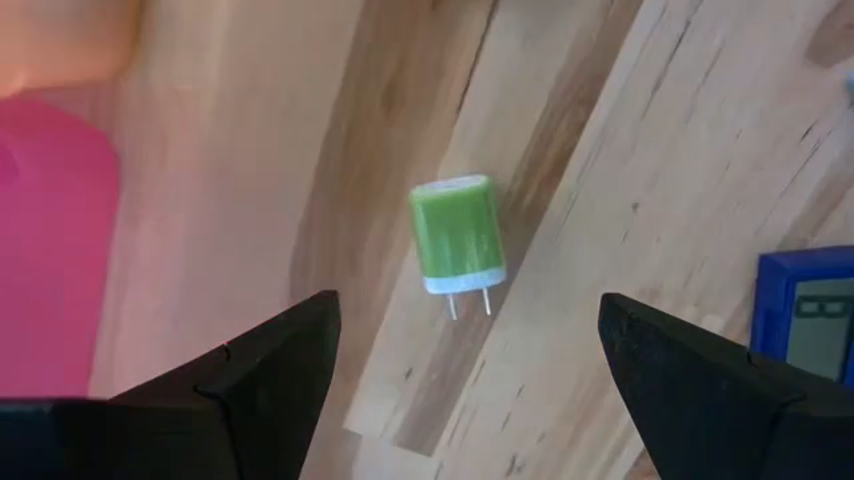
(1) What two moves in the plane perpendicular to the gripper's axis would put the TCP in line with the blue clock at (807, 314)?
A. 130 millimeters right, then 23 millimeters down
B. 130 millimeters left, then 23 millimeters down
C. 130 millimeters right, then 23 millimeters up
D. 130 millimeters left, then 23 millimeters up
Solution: A
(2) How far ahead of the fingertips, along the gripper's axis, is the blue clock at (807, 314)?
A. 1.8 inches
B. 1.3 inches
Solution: A
